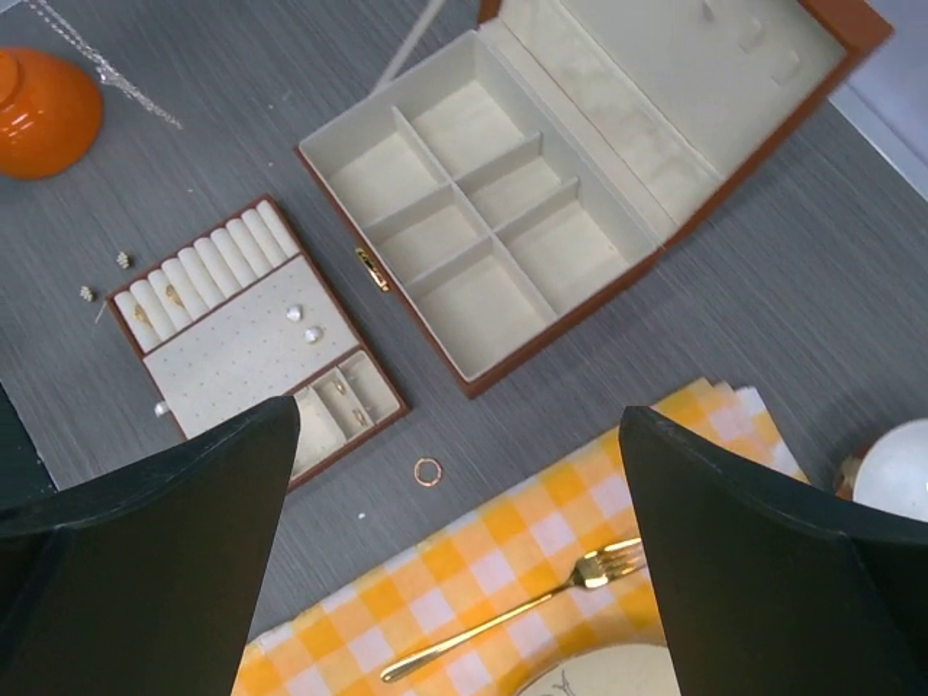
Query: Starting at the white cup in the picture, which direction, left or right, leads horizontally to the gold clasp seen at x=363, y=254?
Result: Left.
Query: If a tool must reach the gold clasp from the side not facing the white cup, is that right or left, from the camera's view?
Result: Left.
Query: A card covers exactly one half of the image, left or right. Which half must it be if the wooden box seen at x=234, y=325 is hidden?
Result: Left.
